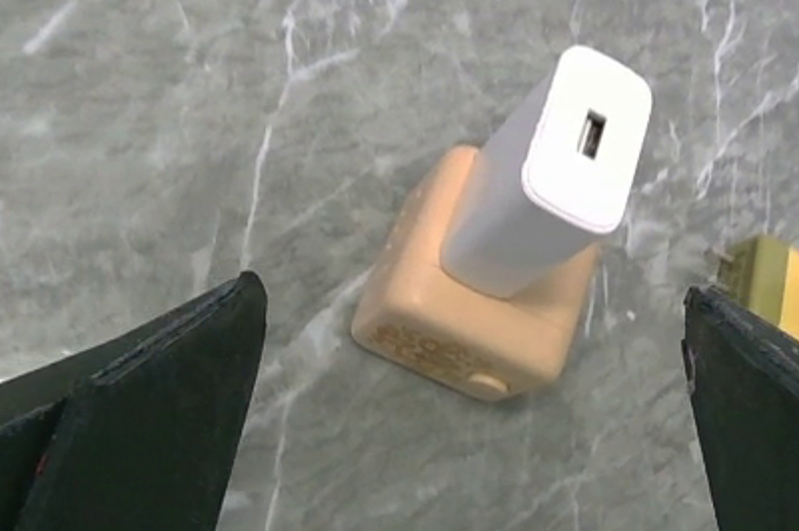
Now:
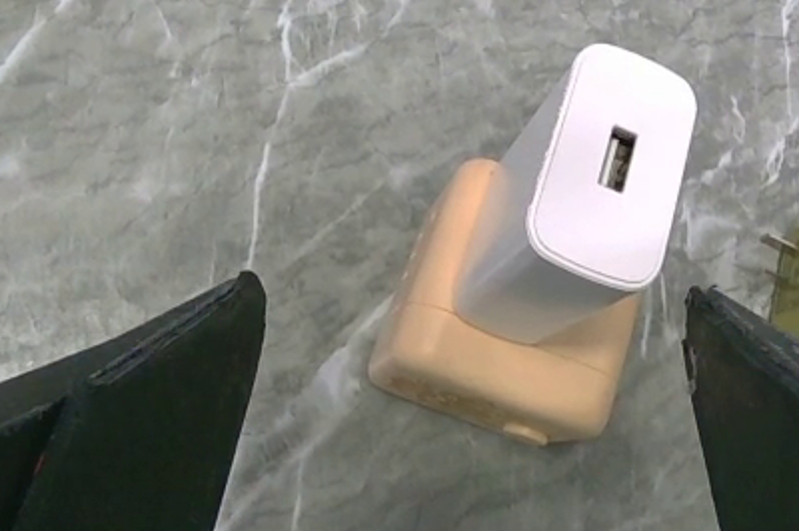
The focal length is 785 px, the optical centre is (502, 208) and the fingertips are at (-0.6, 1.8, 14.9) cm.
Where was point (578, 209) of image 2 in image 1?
[562, 167]
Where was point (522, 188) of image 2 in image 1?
[511, 156]
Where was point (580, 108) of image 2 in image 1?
[563, 92]
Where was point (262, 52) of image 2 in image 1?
[268, 48]
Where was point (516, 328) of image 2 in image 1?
[493, 281]
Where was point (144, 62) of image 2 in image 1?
[163, 47]
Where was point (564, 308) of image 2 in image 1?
[537, 261]
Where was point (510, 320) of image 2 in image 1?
[489, 273]
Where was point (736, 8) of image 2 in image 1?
[676, 48]
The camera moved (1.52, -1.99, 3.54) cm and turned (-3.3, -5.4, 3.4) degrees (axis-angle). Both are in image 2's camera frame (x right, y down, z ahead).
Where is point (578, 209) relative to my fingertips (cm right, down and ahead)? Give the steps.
In image 1: (562, 167)
Lens distortion: small
Corrected for the turn = (562, 167) rotated by (3.3, 5.4, -3.4) degrees = (634, 115)
Shift in y = 115 - 209 = -94 px
Pixels from centre = 115 - 208 = -93 px
Depth = (focal length * move down - pixels from centre * move ahead) / shift = (785 * (-1.99) - (-93) * 3.54) / (-94) = (-1562.15 - (-329.22)) / (-94) = -1232.93 / (-94) = 13.1 cm
Right of the camera = (x - centre x) * depth / focal length = (578 - 502) * 13.1 / 785 = 1.3 cm
Down from the camera = (y - centre y) * depth / focal length = (209 - 208) * 13.1 / 785 = 0.0 cm
From the fingertips = (right, down, depth) - fingertips = (1.3, 0.0, 13.1) - (-0.6, 1.8, 14.9) = (1.9, -1.8, -1.8) cm
Is that point where the fingertips would close? no
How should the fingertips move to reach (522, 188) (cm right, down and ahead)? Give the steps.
In image 1: (511, 156)
Lens distortion: small
Corrected for the turn = (511, 156) rotated by (3.3, 5.4, -3.4) degrees = (581, 107)
Shift in y = 107 - 188 = -81 px
Pixels from centre = 107 - 208 = -101 px
Depth = (focal length * move down - pixels from centre * move ahead) / shift = (785 * (-1.99) - (-101) * 3.54) / (-81) = (-1562.15 - (-357.54)) / (-81) = -1204.61 / (-81) = 14.9 cm
Right of the camera = (x - centre x) * depth / focal length = (522 - 502) * 14.9 / 785 = 0.4 cm
Down from the camera = (y - centre y) * depth / focal length = (188 - 208) * 14.9 / 785 = -0.4 cm
From the fingertips = (right, down, depth) - fingertips = (0.4, -0.4, 14.9) - (-0.6, 1.8, 14.9) = (1.0, -2.2, 0.0) cm
Is that point where the fingertips would close? no
